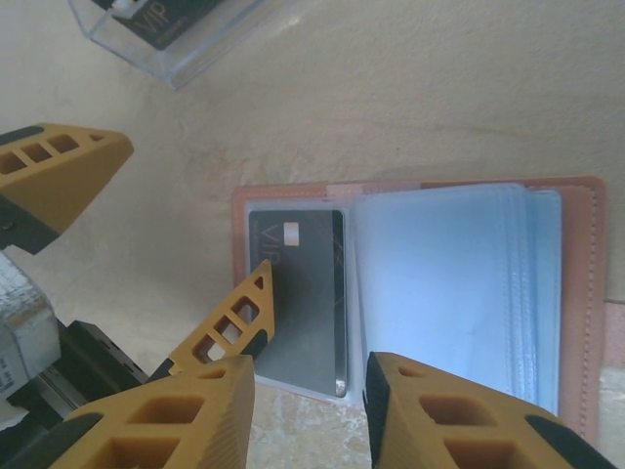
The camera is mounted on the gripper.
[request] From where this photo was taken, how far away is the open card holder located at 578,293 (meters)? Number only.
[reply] 0.129
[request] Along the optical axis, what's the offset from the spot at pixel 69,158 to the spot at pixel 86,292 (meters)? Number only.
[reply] 0.133
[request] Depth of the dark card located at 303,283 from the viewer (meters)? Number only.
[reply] 0.181
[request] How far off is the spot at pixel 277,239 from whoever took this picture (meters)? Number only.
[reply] 0.187
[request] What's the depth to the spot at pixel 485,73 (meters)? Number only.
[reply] 0.135
